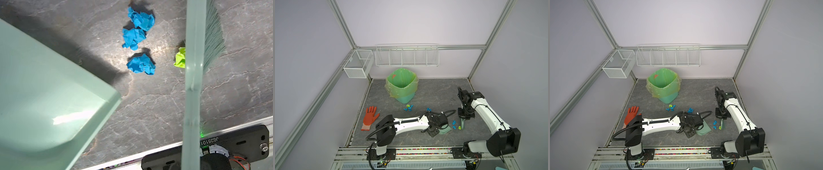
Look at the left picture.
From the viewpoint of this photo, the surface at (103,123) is 9 in away.
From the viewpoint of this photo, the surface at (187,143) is 4 in away.
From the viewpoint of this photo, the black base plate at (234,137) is 11 in away.
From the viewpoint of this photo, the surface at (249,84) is 9 in away.
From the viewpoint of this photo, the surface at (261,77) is 8 in away.
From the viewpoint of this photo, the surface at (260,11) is 7 in away.
